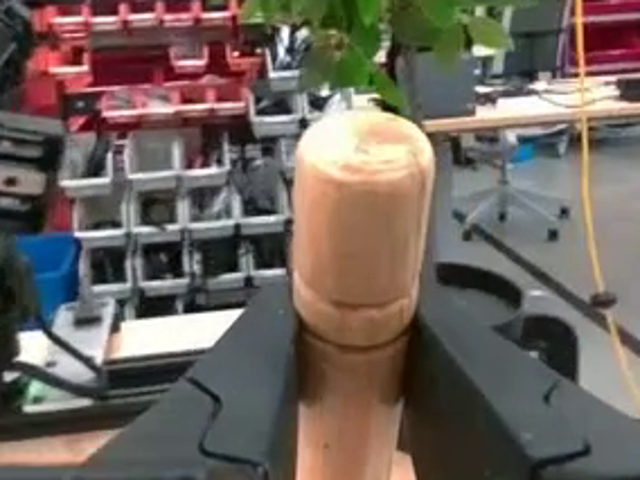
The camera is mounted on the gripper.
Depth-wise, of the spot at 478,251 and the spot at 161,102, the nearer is the spot at 161,102.
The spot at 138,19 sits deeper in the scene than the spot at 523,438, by 1.99 metres.
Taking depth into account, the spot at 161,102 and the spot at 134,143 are 0.15 metres apart.
